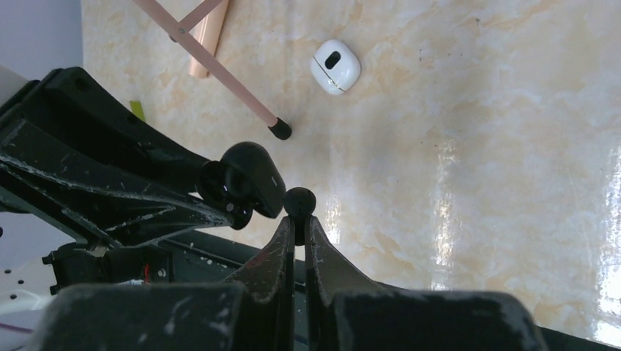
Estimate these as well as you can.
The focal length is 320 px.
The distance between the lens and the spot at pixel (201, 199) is 197 mm.
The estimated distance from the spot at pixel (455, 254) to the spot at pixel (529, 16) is 201 mm.
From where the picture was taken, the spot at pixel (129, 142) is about 196 mm away.
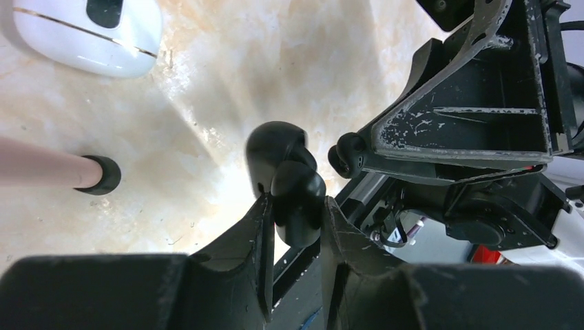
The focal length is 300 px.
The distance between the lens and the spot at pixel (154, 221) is 187 mm.
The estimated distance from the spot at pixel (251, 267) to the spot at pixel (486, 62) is 157 mm.
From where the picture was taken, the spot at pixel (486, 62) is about 153 mm away.
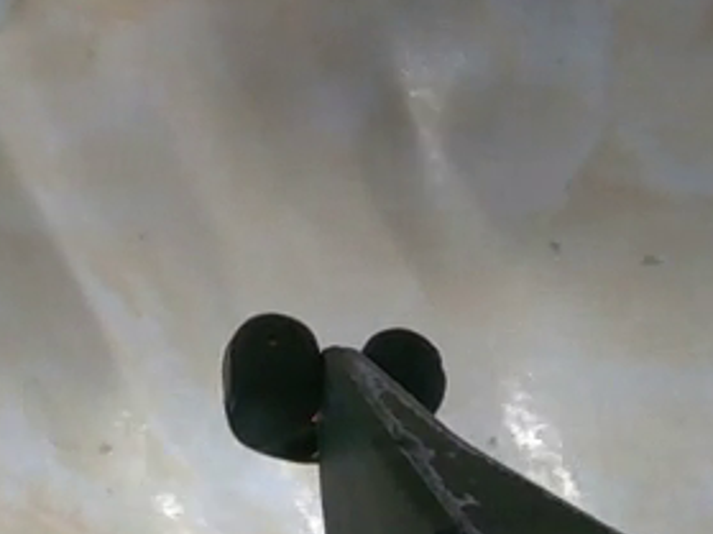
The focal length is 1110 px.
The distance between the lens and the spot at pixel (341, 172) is 170 mm.
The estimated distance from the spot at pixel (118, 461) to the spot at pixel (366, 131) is 121 mm.
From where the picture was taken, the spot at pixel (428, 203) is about 167 mm away.
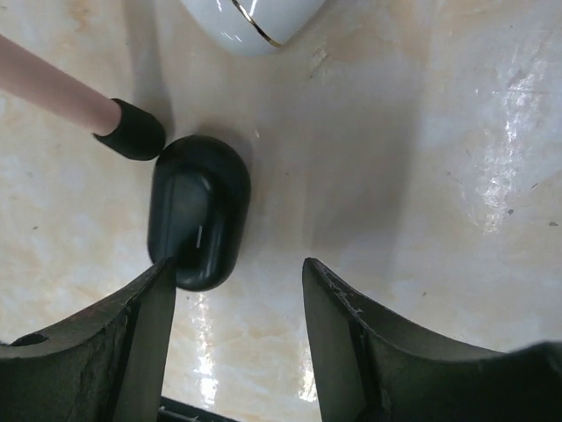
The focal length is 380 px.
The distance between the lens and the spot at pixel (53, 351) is 60 mm.
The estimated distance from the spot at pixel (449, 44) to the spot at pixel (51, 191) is 187 mm.
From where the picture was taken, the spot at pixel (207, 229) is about 139 mm away.
